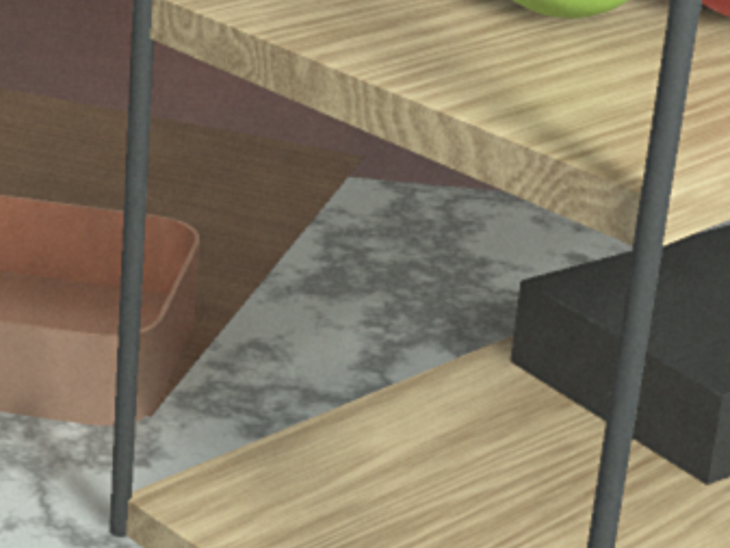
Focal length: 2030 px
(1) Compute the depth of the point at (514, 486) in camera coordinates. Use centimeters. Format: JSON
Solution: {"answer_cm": 81.0}
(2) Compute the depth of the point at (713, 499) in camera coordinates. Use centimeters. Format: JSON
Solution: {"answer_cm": 81.6}
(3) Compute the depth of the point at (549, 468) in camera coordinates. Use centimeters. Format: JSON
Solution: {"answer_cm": 82.5}
